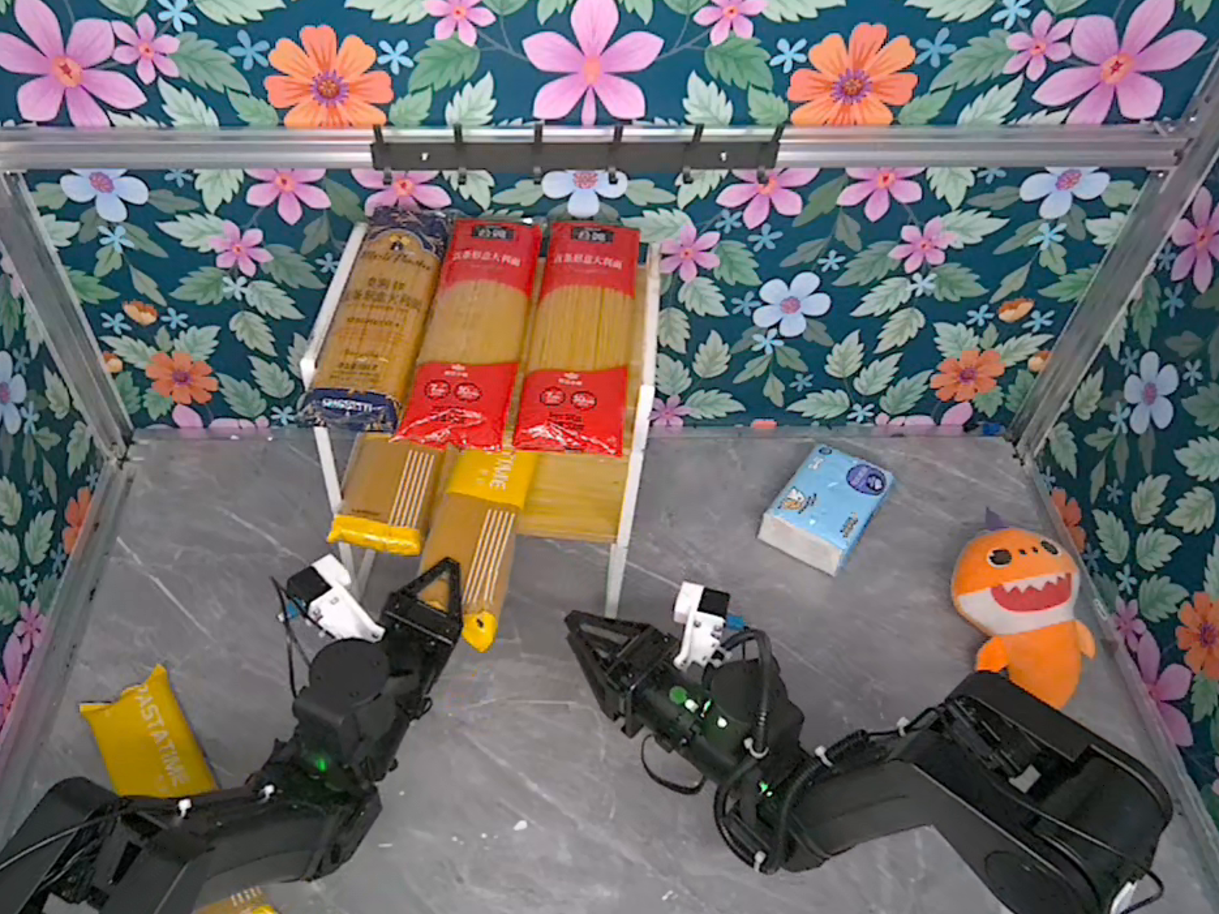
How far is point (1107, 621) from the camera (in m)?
1.106
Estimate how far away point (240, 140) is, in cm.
95.8
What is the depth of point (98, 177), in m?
0.996
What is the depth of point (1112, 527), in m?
1.112
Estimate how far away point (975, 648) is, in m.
1.003
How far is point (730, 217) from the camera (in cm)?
103.5
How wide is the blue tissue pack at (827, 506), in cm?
10.3
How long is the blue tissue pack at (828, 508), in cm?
14.7
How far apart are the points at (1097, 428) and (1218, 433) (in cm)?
19.4
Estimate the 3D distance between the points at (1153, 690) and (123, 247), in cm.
123.2
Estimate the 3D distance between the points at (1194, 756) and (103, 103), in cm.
128.3
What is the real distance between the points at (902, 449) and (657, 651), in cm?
59.7
